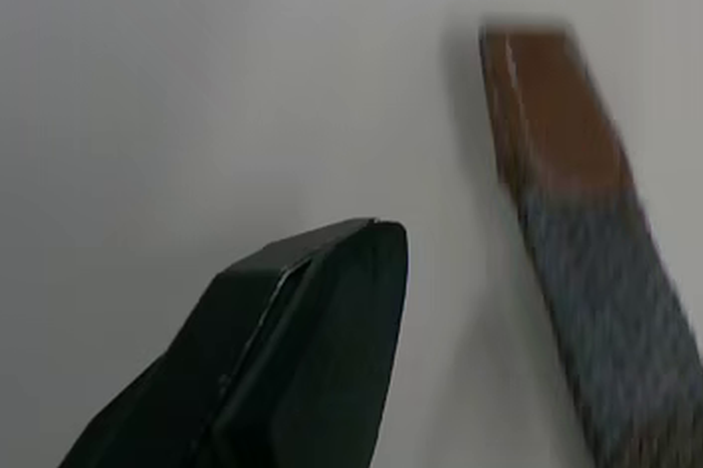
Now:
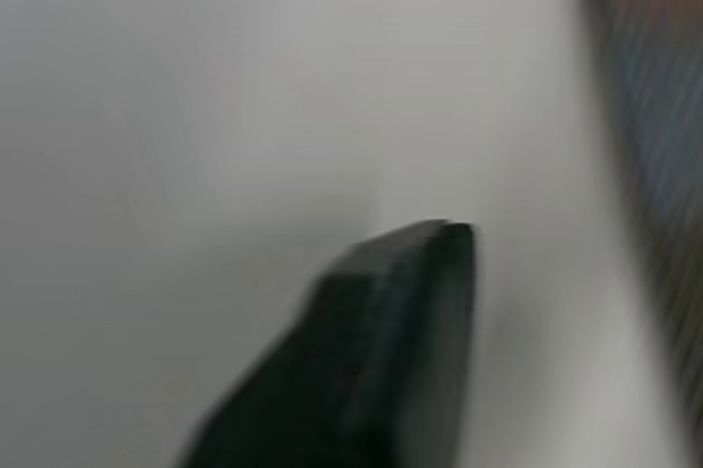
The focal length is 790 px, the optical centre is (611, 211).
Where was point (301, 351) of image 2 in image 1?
on the gripper
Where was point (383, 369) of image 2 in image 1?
on the gripper
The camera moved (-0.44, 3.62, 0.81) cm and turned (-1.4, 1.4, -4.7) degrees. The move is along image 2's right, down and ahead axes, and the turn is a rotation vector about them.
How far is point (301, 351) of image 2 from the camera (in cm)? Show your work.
In image 1: it moves with the camera, so can't triangulate
Depth by eye ≈ 6.3 cm
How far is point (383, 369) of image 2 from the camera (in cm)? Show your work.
In image 1: it moves with the camera, so can't triangulate
Depth by eye ≈ 6.1 cm
